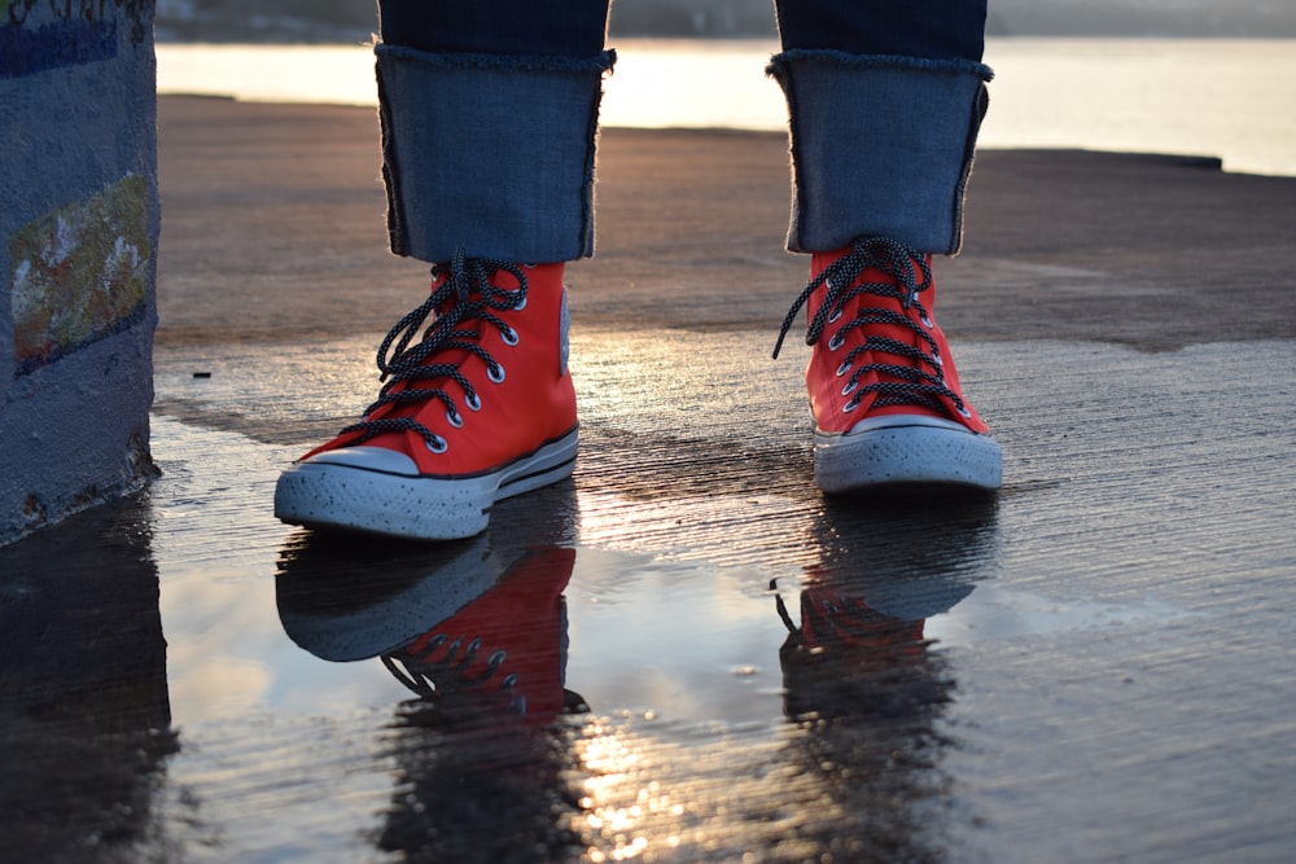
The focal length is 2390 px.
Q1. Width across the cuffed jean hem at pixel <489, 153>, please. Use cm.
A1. That'd be about 13.3 cm.

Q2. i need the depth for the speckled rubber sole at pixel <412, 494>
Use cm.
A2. Roughly 129.8 cm.

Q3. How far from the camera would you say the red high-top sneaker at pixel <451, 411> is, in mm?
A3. 1360 mm.

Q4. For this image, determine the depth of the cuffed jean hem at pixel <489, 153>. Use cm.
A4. It's about 139.6 cm away.

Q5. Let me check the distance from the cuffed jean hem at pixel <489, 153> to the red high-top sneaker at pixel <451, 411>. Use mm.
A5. About 156 mm apart.

